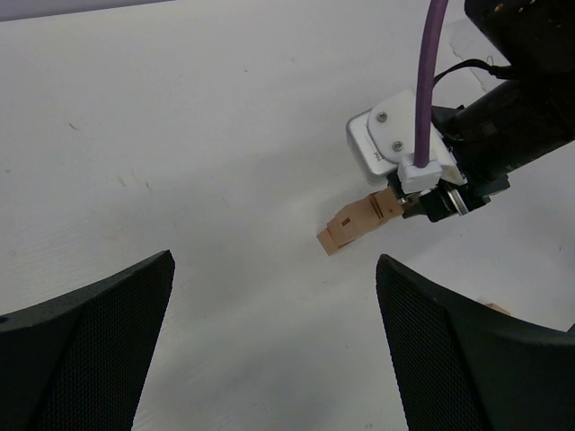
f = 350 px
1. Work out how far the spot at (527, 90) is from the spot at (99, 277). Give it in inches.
Straight line: 15.3 inches.
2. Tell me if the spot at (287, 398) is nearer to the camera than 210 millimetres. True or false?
false
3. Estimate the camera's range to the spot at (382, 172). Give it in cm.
Approximately 20.0 centimetres.
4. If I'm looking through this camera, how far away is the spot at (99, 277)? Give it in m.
0.350 metres or so.
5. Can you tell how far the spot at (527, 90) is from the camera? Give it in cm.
Approximately 21.5 centimetres.
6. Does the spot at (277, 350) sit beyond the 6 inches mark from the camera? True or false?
true
